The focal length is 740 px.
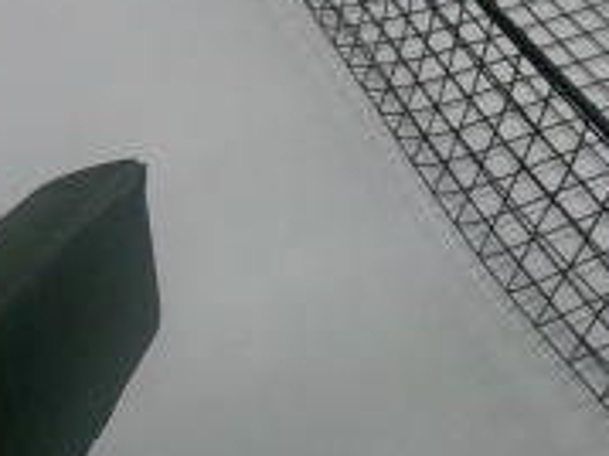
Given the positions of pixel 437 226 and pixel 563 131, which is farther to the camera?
pixel 563 131

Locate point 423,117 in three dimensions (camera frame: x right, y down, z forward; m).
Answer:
(0.042, -0.039, 0.256)

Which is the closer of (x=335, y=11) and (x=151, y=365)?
(x=151, y=365)

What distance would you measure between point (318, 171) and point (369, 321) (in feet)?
0.190

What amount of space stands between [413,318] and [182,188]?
8.4 centimetres

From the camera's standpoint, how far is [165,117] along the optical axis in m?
0.258

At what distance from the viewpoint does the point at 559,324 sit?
0.204 metres

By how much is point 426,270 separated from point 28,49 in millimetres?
168

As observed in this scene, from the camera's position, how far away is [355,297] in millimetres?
212

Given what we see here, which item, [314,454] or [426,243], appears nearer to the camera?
[314,454]

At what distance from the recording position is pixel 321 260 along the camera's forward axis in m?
0.220

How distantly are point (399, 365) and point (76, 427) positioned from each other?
0.417 feet

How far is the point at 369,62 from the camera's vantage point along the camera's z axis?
0.273m

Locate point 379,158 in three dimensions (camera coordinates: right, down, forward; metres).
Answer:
(0.026, -0.023, 0.245)

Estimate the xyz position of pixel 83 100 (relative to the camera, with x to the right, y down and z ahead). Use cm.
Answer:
(-7.4, -4.4, 26.4)

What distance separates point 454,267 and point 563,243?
0.036 metres

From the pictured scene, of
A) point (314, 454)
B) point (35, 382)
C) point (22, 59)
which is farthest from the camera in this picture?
point (22, 59)

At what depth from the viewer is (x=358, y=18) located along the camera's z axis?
0.289 metres

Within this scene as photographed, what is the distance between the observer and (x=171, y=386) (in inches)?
7.77

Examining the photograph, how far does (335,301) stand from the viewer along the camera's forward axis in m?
0.211

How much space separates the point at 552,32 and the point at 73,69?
0.182 metres

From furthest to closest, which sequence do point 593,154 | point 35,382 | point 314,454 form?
point 593,154 > point 314,454 > point 35,382

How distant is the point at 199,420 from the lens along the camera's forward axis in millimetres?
191
